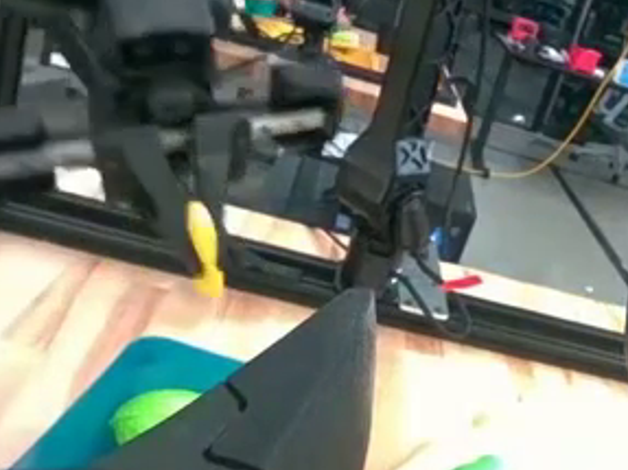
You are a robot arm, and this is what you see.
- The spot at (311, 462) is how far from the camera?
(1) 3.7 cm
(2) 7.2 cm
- (2) 7.2 cm
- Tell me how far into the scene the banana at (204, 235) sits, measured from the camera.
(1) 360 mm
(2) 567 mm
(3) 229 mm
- (1) 360 mm
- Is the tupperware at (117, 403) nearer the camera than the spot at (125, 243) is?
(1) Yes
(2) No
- (1) Yes
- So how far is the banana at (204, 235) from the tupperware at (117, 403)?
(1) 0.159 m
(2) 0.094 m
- (1) 0.159 m
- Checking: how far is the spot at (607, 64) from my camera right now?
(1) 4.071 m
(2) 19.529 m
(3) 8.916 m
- (1) 4.071 m
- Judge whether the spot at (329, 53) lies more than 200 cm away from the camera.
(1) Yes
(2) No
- (2) No
